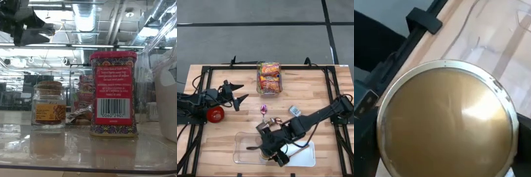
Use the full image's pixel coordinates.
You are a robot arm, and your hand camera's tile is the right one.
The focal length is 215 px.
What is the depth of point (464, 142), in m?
0.08
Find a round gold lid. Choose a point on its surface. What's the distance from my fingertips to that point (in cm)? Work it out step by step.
Where the fingertips would meet: at (444, 117), depth ≈ 10.9 cm
Round gold lid: at (447, 136), depth ≈ 8.3 cm
Ahead = object depth − fingertip depth = 8.3 − 10.9 = -2.6 cm
Right of the fingertips ≈ -0.1 cm
Down from the fingertips ≈ 0.3 cm
Distance = √(ahead² + right² + down²) = √((-2.6)² + (-0.1)² + 0.3²) = 2.6 cm
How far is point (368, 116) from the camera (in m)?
0.09
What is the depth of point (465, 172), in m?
0.08
